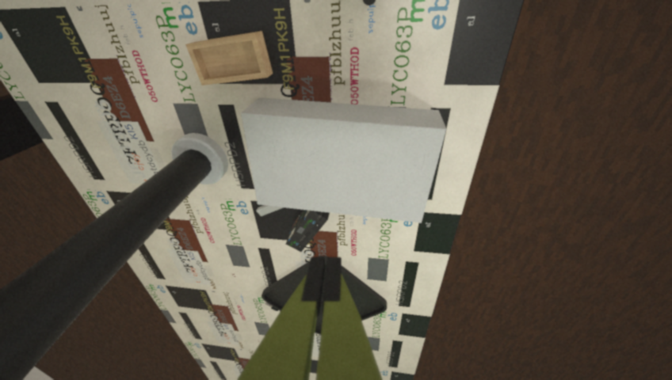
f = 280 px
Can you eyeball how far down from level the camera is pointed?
54 deg
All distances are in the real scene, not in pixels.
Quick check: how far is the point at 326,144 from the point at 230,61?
17 cm
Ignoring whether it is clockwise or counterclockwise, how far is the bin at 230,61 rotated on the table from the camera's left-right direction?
8 deg
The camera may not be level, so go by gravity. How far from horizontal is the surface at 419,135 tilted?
0 deg
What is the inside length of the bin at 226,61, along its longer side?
8 cm
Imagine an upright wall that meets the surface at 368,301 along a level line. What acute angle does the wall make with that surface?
89 deg
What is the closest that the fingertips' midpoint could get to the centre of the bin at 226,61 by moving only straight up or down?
18 cm
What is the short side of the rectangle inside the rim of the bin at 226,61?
4 cm
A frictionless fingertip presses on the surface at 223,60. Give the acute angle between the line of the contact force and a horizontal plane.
90 deg
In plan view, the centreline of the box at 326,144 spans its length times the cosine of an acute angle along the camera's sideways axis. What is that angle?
1 deg
